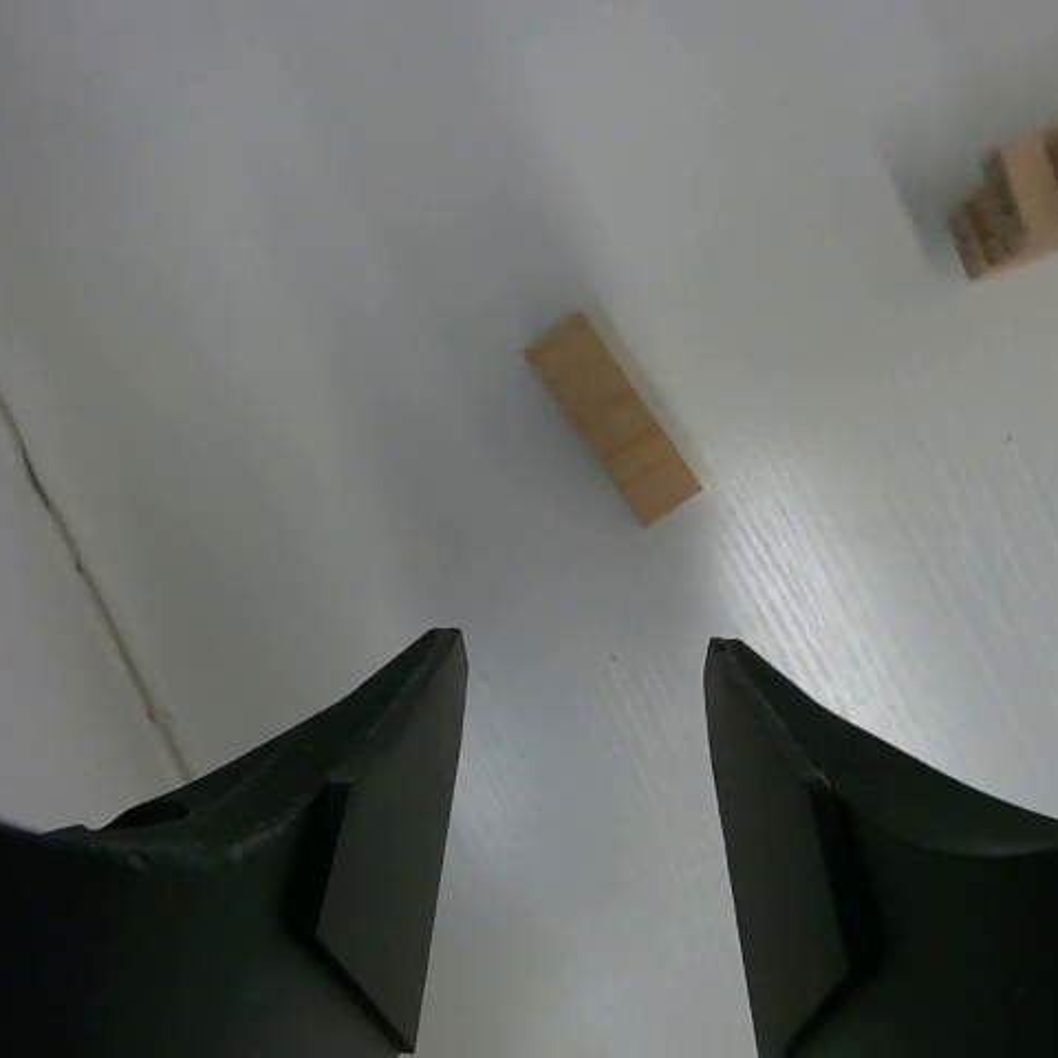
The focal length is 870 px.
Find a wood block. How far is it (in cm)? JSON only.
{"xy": [569, 358], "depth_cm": 29.6}
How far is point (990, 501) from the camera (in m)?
0.30
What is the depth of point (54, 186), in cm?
32.1
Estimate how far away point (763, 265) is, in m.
0.30
